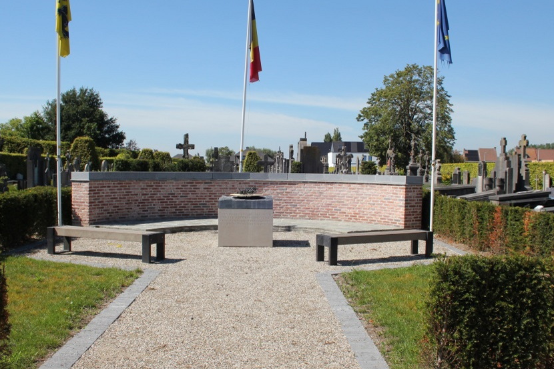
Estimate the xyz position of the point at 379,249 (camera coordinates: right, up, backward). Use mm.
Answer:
(2158, -1363, -11048)

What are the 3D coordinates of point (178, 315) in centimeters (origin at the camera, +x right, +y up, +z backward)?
(-114, -152, -614)

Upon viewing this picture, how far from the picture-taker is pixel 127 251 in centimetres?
1040

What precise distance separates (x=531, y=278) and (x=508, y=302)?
27 cm

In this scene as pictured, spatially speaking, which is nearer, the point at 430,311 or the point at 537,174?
the point at 430,311

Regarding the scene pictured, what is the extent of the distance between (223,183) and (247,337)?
428 inches

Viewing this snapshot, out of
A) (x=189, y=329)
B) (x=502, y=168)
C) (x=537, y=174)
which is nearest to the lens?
(x=189, y=329)

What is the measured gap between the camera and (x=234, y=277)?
26.9ft

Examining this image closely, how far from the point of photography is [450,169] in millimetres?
47180

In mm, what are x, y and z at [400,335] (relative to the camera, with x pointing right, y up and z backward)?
(1245, -1525, -5300)

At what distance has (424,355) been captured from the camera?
4177 mm

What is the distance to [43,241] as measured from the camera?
1155 cm

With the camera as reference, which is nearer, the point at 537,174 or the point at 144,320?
the point at 144,320

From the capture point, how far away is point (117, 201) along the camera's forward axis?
14.3m

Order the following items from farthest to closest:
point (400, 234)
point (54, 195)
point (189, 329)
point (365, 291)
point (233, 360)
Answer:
1. point (54, 195)
2. point (400, 234)
3. point (365, 291)
4. point (189, 329)
5. point (233, 360)

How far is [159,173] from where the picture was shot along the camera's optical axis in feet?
50.0

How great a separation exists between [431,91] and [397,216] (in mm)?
39301

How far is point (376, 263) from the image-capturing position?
9409 mm

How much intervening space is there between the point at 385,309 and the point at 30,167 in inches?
819

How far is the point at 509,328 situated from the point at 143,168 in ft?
53.0

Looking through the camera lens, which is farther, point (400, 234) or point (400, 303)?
point (400, 234)

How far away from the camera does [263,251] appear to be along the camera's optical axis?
10.6 metres

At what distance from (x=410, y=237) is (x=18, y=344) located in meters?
7.08
